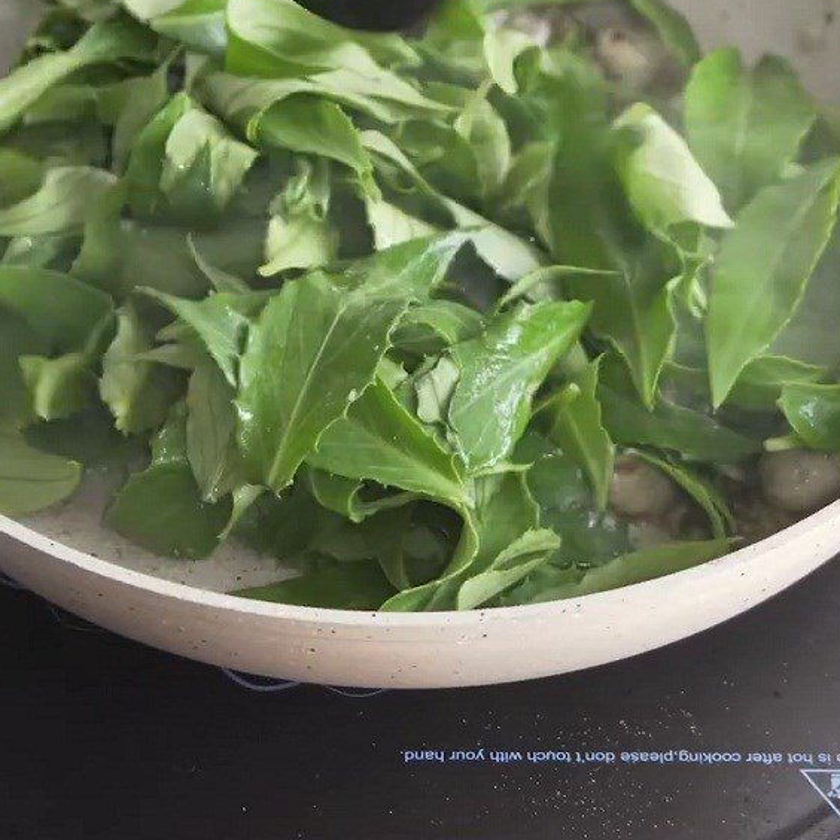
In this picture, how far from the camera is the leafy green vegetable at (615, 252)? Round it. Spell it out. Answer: Fifty-eight centimetres.
